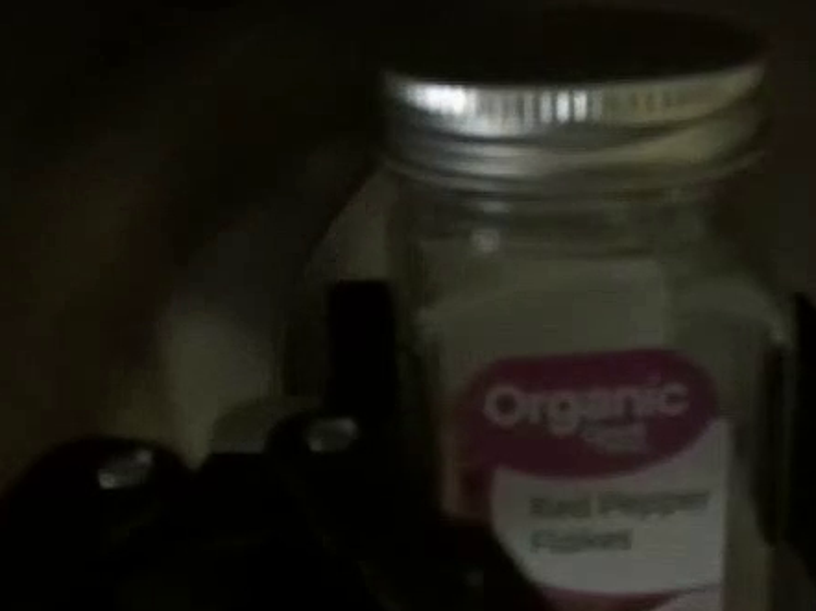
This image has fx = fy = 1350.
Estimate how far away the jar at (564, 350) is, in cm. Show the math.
Physical size ≈ 4.0 cm
Endpoints: (412, 367), (789, 327)
Size in pixels = √((789 - 412)² + (367 - 327)²) = 379 px
Depth = focal length × physical size / size in pixels = 1350 × 4.0 / 379 = 14.2 cm
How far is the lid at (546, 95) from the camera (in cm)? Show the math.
Physical size ≈ 3.7 cm
Endpoints: (386, 95), (761, 95)
Size in pixels = 761 - 386 = 375 px
Depth = focal length × physical size / size in pixels = 1350 × 3.7 / 375 = 13.3 cm
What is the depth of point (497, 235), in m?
0.14
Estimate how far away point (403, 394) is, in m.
0.14
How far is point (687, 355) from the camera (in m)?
0.14
